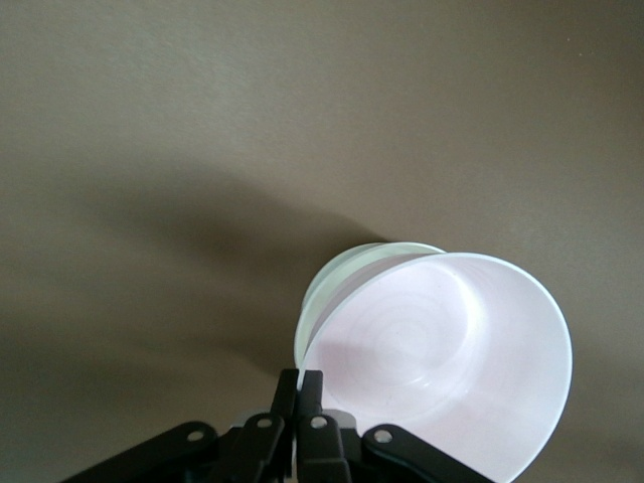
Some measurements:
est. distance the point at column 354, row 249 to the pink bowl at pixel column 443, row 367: 8.6 cm
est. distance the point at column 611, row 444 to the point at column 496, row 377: 27.1 cm
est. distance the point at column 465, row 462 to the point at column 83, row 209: 23.3 cm
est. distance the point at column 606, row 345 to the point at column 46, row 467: 42.3 cm
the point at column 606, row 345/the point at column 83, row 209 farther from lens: The point at column 606, row 345
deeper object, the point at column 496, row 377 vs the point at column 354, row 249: The point at column 354, row 249
